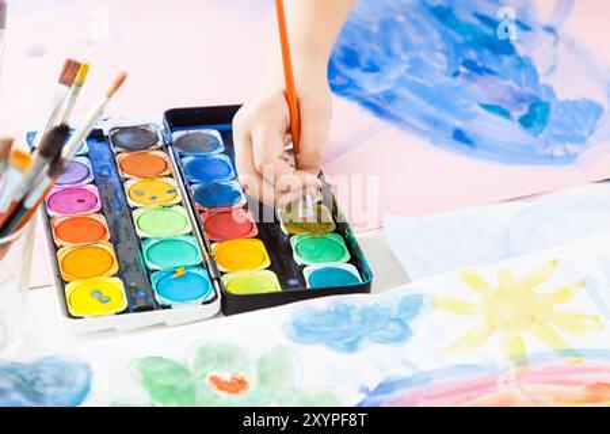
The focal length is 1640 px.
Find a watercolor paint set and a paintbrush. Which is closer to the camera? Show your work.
Watercolor paint set: at (185, 231), depth ≈ 92.6 cm
Paintbrush: at (60, 162), depth ≈ 74.6 cm
Comparison: 74.6 < 92.6
Closer: paintbrush
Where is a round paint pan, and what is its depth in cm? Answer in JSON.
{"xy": [182, 286], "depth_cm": 88.9}
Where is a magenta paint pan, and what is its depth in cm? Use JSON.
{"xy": [73, 201], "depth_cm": 93.9}
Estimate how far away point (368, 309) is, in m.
0.876
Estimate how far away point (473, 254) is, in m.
0.926
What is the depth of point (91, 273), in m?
0.890
